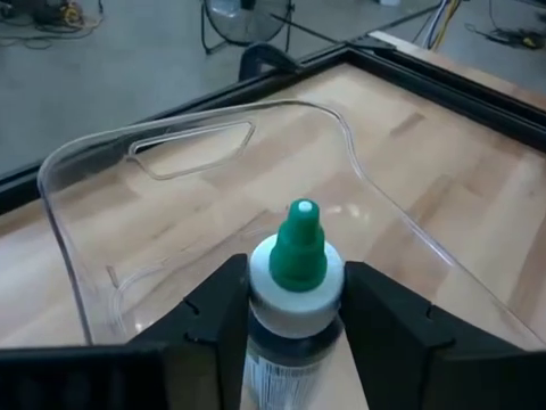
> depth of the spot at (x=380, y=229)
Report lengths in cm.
31.7 cm, roughly.
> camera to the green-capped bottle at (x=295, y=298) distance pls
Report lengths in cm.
That's 10.0 cm.
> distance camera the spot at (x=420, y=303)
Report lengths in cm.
The spot at (x=420, y=303) sits about 7.6 cm away.
